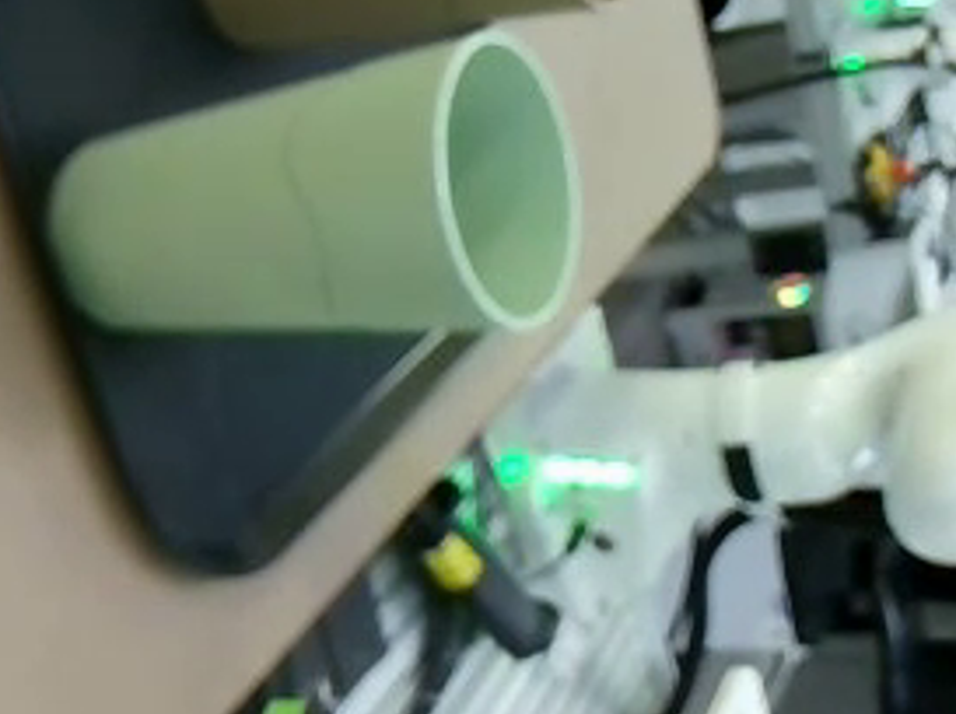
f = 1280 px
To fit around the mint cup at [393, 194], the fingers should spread 7.2 cm.
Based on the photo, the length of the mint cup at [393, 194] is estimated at 17.0 cm.
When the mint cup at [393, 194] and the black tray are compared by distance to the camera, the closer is the mint cup.
